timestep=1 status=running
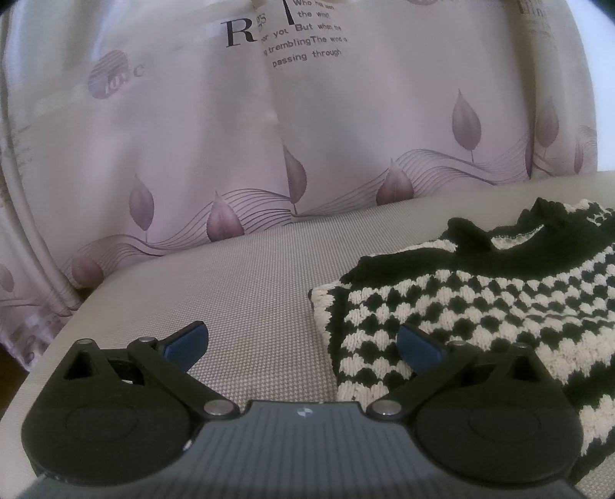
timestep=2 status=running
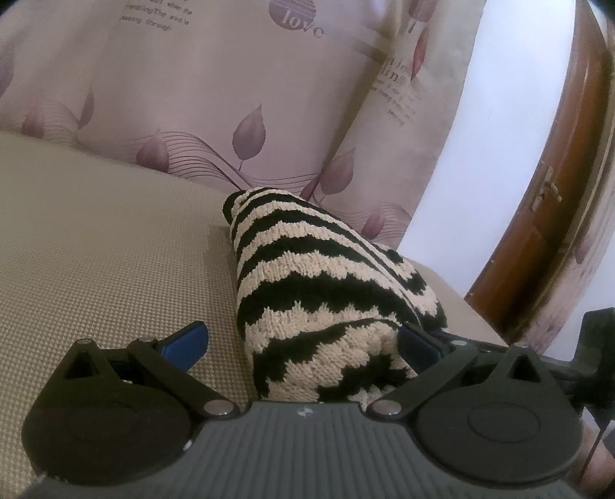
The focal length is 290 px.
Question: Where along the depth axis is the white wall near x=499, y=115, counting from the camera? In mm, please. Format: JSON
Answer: {"answer_mm": 522}

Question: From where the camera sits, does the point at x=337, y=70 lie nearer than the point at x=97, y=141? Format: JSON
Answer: {"answer": false}

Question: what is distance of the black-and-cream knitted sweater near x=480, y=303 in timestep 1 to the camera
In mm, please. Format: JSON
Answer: {"answer_mm": 136}

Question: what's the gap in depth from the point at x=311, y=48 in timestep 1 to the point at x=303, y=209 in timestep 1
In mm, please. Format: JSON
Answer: {"answer_mm": 135}

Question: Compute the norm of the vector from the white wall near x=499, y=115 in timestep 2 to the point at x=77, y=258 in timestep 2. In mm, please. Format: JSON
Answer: {"answer_mm": 820}

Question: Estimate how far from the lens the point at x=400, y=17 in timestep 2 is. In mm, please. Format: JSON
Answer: {"answer_mm": 336}

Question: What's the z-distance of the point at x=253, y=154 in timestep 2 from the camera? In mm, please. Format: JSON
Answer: {"answer_mm": 446}

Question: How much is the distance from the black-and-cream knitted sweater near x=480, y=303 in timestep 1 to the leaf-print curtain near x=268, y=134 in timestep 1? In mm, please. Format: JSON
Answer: {"answer_mm": 314}

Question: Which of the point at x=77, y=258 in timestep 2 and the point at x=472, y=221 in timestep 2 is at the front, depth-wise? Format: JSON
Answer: {"answer": "point at x=77, y=258 in timestep 2"}

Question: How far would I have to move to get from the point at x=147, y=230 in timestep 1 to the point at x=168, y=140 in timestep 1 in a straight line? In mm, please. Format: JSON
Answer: {"answer_mm": 154}

